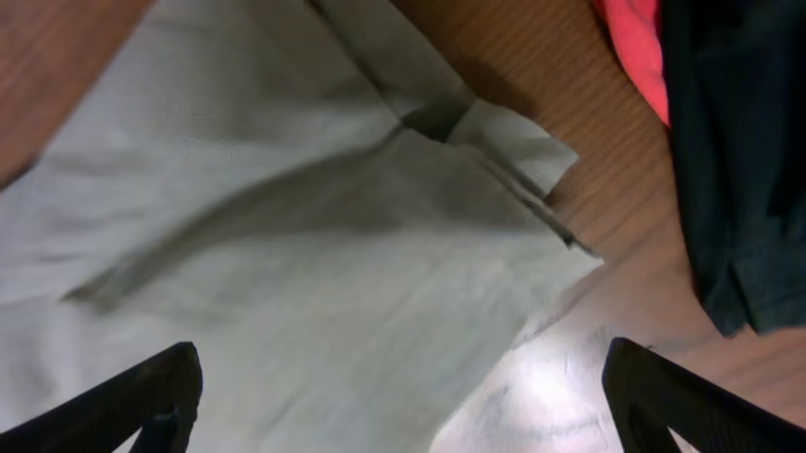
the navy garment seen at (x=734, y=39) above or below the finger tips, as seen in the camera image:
above
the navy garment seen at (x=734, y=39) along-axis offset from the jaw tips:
9.4cm
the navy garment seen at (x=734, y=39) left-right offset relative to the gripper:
12.3cm right
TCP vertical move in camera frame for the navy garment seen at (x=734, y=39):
up
